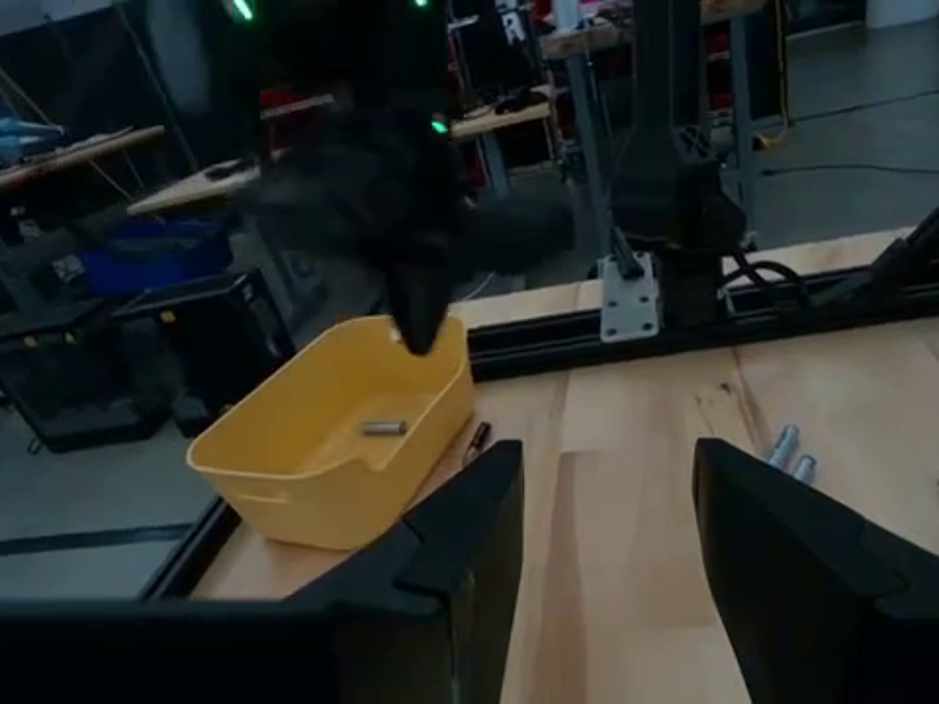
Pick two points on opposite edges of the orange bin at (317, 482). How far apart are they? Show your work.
Real size: about 21.2 cm
Edge pixels: (247, 522), (466, 335)
Apparent size = sqrt((466 - 247)^2 + (522 - 335)^2) = 288 px
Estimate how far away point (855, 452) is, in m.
0.40
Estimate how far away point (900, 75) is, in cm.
415.6
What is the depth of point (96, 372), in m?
2.36
